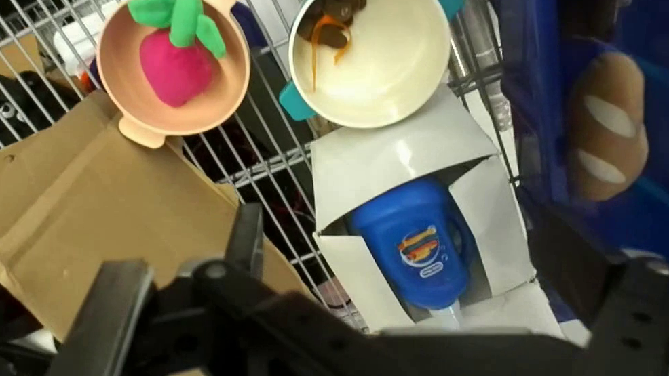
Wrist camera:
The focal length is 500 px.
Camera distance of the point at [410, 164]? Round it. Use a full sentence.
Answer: Seen from the camera, the point at [410, 164] lies at a depth of 37 cm.
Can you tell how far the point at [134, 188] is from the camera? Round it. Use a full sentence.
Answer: Relative to the camera, the point at [134, 188] sits at a depth of 39 cm.
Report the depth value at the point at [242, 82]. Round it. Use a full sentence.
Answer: The camera sees the point at [242, 82] at a depth of 40 cm.
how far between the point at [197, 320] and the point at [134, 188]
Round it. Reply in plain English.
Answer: Straight-line distance, the point at [197, 320] to the point at [134, 188]: 31 cm.
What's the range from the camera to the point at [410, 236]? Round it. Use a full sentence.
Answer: Along the camera's viewing axis, the point at [410, 236] is 36 cm out.
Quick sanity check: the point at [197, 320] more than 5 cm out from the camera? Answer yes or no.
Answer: Yes.
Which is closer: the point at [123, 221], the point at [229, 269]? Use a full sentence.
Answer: For the point at [123, 221] versus the point at [229, 269], closer to the camera is the point at [229, 269].
